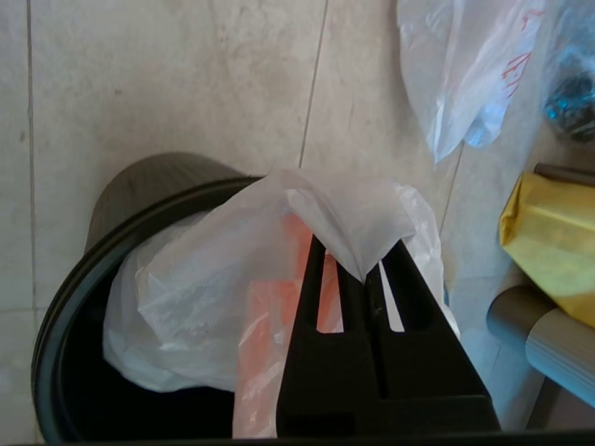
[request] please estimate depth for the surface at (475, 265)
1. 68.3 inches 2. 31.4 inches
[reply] 2
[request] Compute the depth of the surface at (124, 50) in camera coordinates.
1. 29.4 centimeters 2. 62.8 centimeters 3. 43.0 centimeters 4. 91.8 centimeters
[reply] 3
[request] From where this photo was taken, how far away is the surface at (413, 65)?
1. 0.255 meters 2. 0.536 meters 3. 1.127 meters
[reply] 2
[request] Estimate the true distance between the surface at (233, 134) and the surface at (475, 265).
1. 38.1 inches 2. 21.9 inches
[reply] 2
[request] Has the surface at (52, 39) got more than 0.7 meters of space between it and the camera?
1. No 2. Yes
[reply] 1
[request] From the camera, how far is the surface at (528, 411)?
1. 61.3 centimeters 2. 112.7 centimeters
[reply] 2
